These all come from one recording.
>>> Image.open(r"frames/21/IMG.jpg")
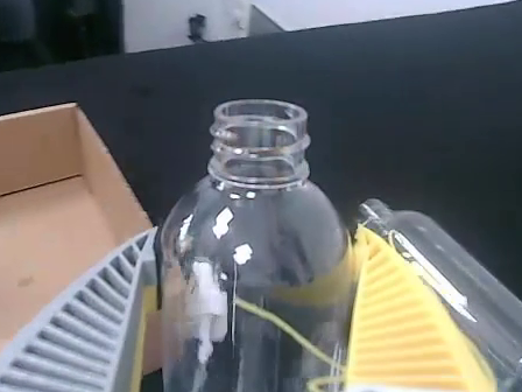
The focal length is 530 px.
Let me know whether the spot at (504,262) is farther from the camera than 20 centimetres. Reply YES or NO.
YES
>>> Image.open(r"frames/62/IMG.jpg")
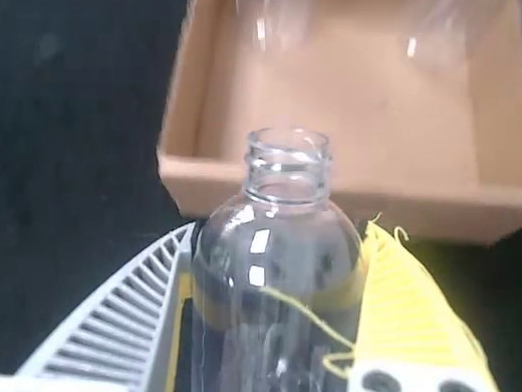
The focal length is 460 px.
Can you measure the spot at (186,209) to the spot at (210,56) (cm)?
10.2 centimetres
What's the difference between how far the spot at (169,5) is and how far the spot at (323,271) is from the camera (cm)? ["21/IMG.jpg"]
134.4 centimetres
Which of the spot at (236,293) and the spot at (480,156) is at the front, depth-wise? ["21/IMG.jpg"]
The spot at (236,293)
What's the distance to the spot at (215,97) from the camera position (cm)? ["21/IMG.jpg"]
48.3 centimetres
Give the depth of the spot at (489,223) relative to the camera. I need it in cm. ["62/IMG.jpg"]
20.4 centimetres
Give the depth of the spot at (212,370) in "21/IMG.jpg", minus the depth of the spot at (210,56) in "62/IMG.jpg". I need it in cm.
-16.3 centimetres
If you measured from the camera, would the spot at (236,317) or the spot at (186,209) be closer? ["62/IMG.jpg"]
The spot at (236,317)
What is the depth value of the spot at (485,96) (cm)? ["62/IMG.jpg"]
25.0 centimetres
